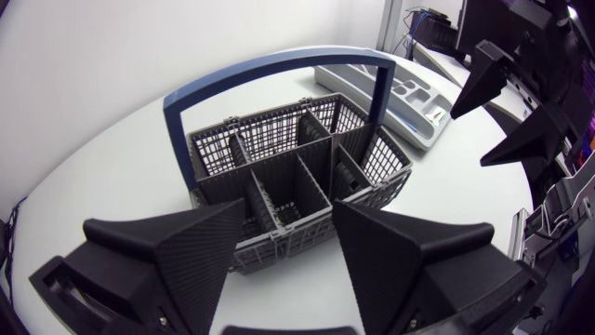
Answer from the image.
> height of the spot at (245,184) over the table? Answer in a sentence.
It's 0.093 metres up.
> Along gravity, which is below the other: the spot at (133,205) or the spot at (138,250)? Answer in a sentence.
It's the spot at (133,205).
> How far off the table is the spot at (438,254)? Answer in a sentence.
It's 0.229 metres up.
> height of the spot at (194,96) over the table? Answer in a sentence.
It's 0.207 metres up.
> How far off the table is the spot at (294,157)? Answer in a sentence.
Its height is 0.107 metres.
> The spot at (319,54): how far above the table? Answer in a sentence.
It's 0.218 metres up.
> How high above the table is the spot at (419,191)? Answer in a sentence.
Its height is 0.000 metres.
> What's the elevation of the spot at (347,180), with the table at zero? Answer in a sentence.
Its height is 0.089 metres.
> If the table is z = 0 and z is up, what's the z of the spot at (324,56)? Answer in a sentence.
It's 0.216 metres up.
